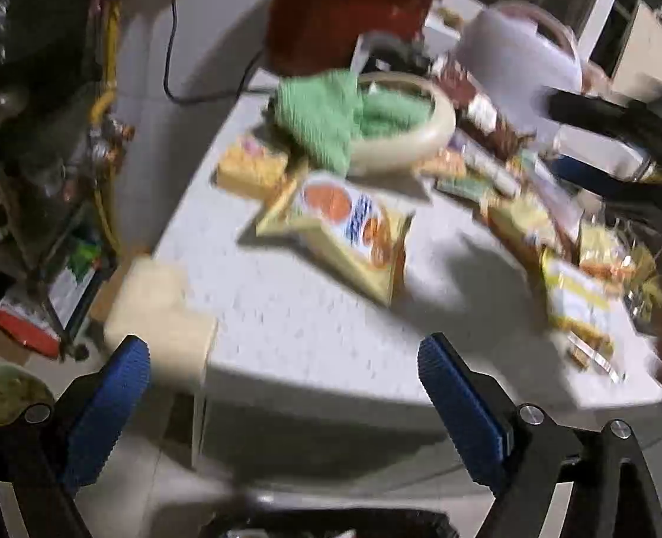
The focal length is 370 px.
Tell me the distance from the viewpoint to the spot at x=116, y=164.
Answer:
Around 70.4 centimetres.
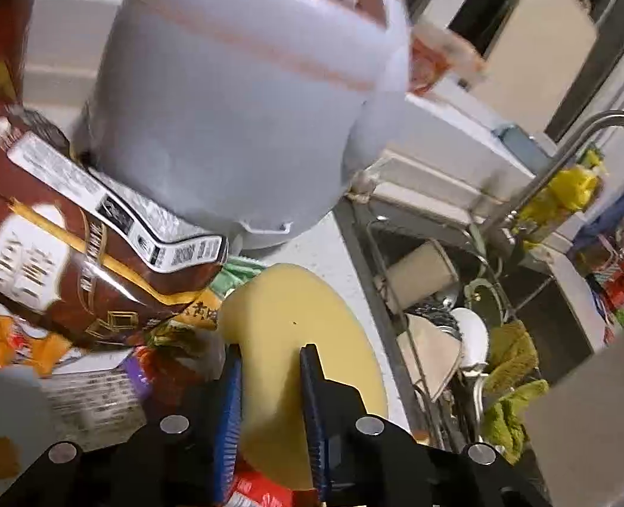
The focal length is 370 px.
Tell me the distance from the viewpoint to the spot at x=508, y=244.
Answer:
Around 50.0 centimetres.
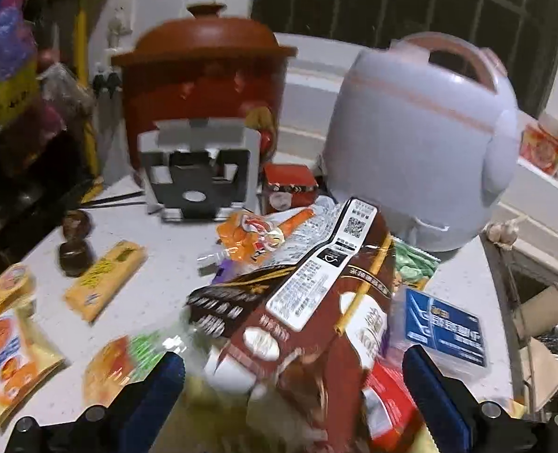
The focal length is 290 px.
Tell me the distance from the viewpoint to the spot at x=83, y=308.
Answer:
Around 18.7 centimetres.
